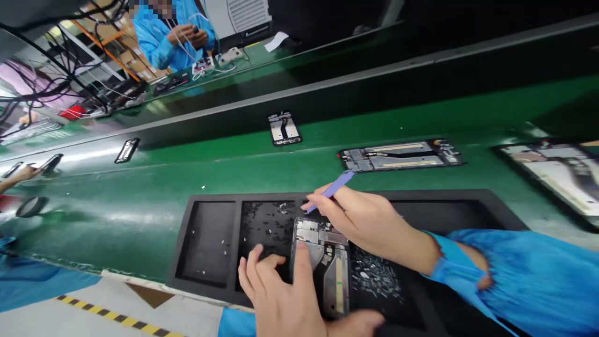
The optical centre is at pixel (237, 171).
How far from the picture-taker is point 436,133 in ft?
0.98

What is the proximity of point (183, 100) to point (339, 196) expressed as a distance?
2.29 meters

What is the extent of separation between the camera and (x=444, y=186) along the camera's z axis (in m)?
0.25

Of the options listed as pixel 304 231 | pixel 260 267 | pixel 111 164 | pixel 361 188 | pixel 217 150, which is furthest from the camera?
pixel 111 164

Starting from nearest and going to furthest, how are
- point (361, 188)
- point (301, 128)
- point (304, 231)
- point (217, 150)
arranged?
1. point (304, 231)
2. point (361, 188)
3. point (301, 128)
4. point (217, 150)

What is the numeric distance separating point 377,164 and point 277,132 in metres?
0.24

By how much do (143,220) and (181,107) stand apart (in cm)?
221.1

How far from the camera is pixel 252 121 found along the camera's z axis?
687mm

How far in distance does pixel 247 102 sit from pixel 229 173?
39.4 cm

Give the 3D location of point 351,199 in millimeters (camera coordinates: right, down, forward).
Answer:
(124, 41, 162)

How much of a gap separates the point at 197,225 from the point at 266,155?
11.11 inches

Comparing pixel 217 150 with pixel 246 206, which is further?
pixel 217 150

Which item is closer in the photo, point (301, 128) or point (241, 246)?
point (241, 246)

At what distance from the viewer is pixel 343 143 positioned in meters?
0.34

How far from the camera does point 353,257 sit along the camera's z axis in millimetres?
225

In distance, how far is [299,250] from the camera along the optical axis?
212 mm

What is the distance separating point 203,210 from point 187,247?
3.98 inches

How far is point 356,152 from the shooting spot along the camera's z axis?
31.7 centimetres

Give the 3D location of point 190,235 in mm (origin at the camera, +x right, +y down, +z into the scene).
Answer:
(-102, 188, 327)

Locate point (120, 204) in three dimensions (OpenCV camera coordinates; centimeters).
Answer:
(-37.4, 13.8, 47.4)

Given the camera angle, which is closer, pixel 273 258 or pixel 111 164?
pixel 273 258

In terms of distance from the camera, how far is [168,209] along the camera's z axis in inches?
15.75

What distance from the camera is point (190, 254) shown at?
30.6cm
